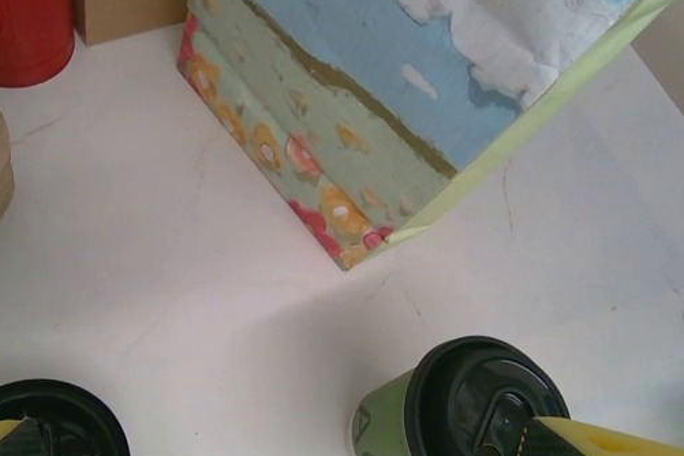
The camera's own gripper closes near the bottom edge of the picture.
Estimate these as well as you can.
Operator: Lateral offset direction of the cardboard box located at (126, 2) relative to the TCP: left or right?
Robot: left
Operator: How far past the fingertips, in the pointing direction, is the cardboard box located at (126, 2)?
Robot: 35.8 cm
